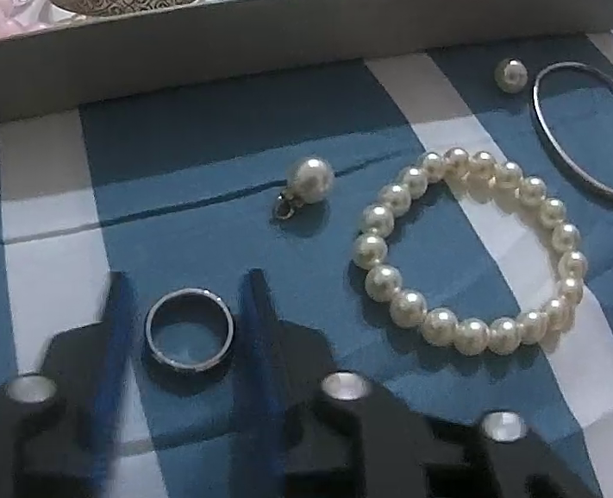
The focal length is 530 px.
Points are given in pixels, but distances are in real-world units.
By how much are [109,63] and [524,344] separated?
145mm

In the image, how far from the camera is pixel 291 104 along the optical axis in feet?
0.552

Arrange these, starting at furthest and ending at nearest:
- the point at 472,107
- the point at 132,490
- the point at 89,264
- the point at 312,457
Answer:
the point at 472,107
the point at 89,264
the point at 132,490
the point at 312,457

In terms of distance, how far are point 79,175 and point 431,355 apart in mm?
110

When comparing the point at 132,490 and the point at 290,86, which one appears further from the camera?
the point at 290,86

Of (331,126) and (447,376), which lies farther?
(331,126)

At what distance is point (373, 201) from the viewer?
154 millimetres

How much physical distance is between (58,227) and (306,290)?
6.9cm

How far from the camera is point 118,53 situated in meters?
0.140

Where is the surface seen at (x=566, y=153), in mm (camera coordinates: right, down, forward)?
(97, -30, 177)

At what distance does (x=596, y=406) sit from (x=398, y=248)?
0.251 feet

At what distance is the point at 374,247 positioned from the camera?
5.41 inches

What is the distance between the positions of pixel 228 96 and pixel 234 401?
0.320 feet

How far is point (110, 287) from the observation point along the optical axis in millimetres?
121

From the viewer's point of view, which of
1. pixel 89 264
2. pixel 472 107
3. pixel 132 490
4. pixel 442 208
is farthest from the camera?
pixel 472 107

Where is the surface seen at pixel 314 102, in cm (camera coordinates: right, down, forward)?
(0.3, -4.8, 17.0)

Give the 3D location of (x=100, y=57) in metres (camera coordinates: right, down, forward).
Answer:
(-0.059, -0.056, 0.139)

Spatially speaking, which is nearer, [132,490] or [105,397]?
[105,397]

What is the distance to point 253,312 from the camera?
11.0 cm

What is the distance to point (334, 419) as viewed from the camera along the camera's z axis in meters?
0.081

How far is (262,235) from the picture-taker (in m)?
0.142

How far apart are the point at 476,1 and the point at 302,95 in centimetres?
7.7

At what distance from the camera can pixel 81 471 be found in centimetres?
6.5
